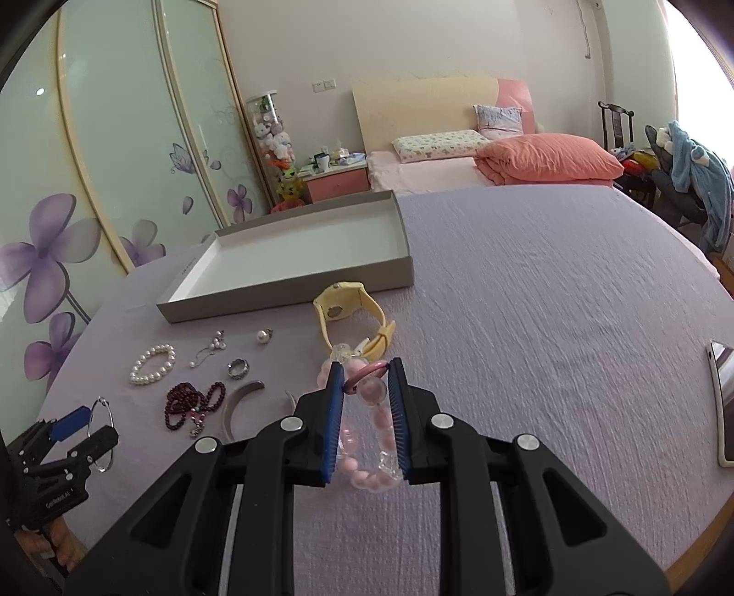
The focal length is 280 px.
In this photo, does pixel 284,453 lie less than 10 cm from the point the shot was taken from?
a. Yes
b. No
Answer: a
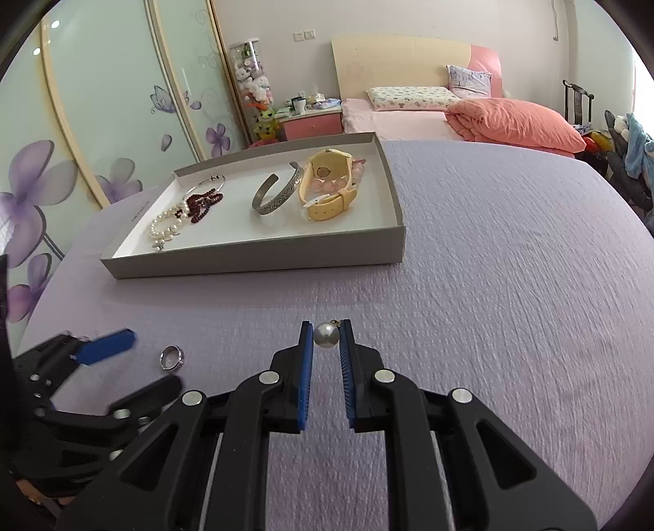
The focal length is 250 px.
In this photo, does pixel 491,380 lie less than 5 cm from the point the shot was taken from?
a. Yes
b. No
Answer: b
